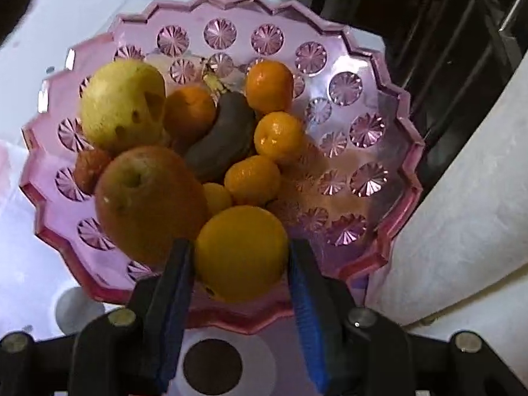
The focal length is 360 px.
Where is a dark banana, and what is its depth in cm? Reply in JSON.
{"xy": [224, 136], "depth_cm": 27.2}
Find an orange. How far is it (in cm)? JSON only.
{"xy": [242, 251], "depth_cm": 11.8}
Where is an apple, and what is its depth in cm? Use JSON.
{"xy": [150, 203], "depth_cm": 18.0}
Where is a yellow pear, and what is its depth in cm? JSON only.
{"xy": [121, 103], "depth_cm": 22.8}
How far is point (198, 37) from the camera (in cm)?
32.0
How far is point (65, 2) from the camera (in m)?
0.428
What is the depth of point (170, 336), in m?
0.078
